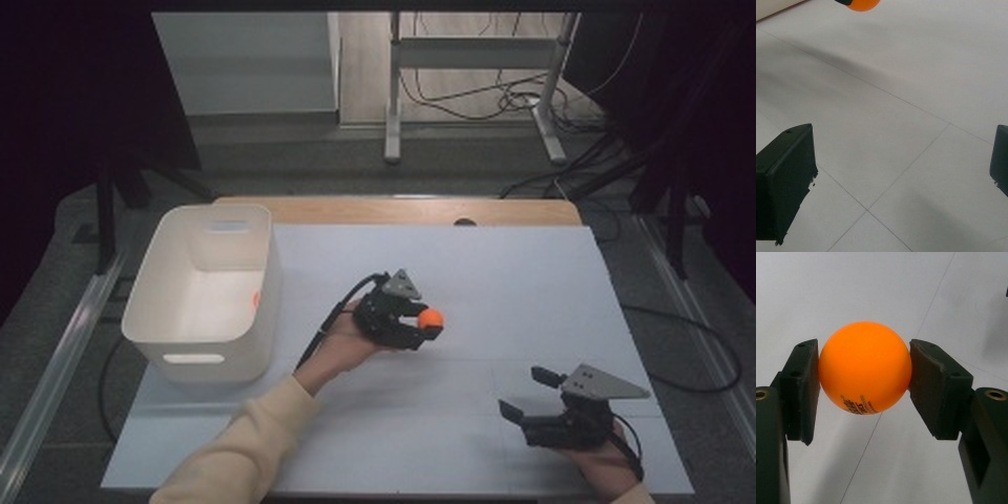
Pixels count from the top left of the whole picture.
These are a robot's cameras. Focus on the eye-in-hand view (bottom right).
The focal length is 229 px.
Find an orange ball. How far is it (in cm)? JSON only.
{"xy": [864, 368], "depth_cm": 7.7}
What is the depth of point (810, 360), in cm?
8.5
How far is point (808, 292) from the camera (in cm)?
23.6
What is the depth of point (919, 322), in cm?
23.1
